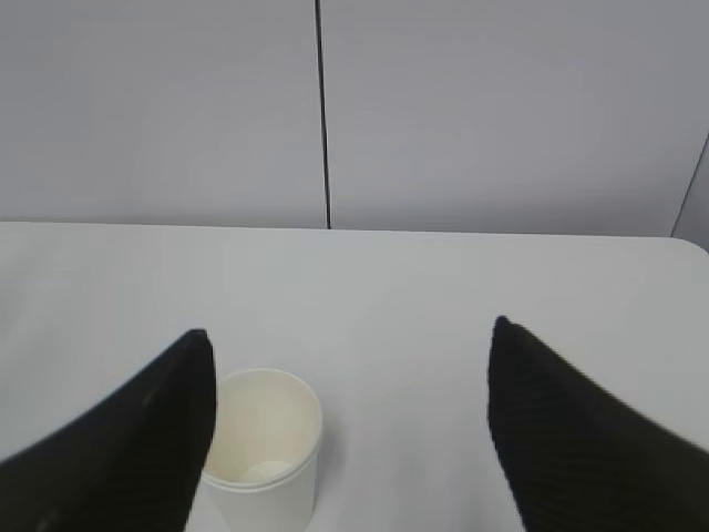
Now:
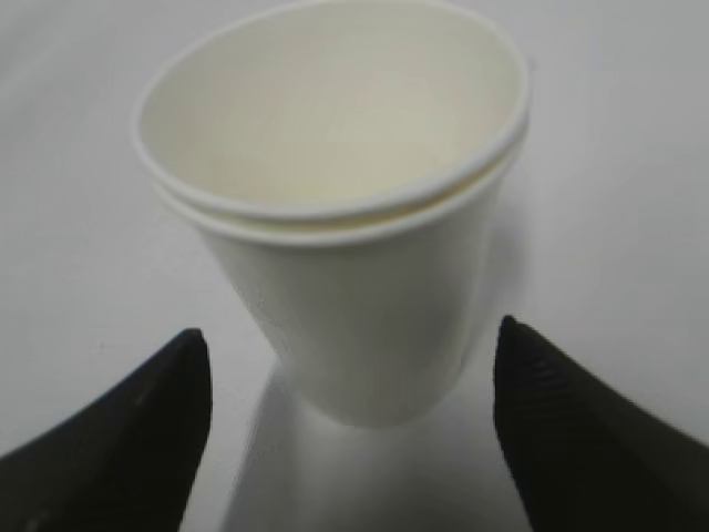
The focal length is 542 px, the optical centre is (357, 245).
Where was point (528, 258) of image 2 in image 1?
[354, 448]
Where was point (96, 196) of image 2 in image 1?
hidden
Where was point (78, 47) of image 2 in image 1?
[70, 295]
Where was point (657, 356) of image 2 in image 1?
[405, 497]
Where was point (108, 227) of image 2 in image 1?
hidden
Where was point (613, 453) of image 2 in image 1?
on the gripper
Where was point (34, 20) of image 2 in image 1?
[29, 267]
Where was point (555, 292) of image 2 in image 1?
[365, 467]
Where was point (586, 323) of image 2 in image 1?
[377, 483]
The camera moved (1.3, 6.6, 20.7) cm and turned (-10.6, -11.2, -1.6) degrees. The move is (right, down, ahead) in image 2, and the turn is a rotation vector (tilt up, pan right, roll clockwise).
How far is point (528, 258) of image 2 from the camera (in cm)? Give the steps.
In image 1: (354, 448)
Lens distortion: small
With the camera's turn undone = (354, 448) rotated by (10.6, 11.2, 1.6) degrees = (455, 343)
Parallax in y = 343 − 258 = 85 px
Pixels from centre = 343 − 245 = 98 px
Depth = (focal length × move down − pixels from centre × move ahead) / parallax = (542 × 6.6 − 98 × 20.7) / 85 = (3577.2 − 2028.6) / 85 = 1548.6 / 85 = 18.2 cm
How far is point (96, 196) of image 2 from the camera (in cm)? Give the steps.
In image 1: hidden, so can't triangulate
Estimated depth ≈ 23.7 cm
